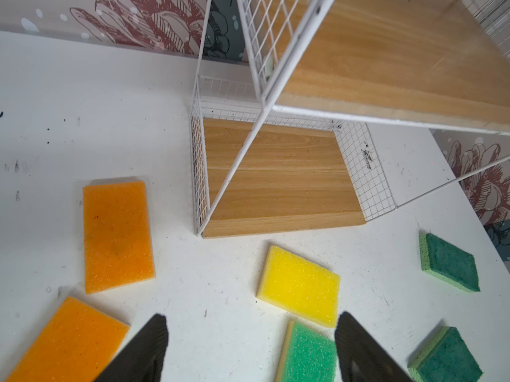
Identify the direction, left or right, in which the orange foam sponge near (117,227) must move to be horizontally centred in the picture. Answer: right
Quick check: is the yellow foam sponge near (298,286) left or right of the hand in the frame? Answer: right
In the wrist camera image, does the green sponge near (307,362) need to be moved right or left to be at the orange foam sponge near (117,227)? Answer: left
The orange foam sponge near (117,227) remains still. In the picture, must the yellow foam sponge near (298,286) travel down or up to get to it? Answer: up
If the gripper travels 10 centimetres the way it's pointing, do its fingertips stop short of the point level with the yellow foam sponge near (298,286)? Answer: yes
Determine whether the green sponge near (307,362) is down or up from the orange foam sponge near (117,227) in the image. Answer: down
